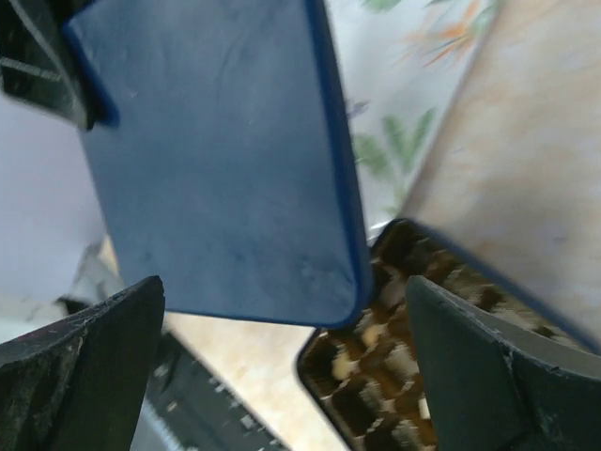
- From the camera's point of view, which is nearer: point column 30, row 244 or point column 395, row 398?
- Point column 395, row 398.
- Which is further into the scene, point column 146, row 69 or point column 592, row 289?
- Point column 592, row 289.
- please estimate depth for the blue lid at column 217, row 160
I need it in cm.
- 19.5 cm.
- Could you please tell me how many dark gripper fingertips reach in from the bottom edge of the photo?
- Two fingertips.
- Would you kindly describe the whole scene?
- A flat, dark blue piece with rounded corners is tilted in the air above a pale, mottled surface. Below it is a dark container divided into small compartments, with some brownish contents, and nearby lies a white item printed with green leaves and orange marks. Dark gripper parts show at the edges, and the image is rather blurry.
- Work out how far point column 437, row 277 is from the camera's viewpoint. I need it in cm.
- 33.9 cm.
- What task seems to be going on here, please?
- Moving a lid-like piece on or off a compartmented container.
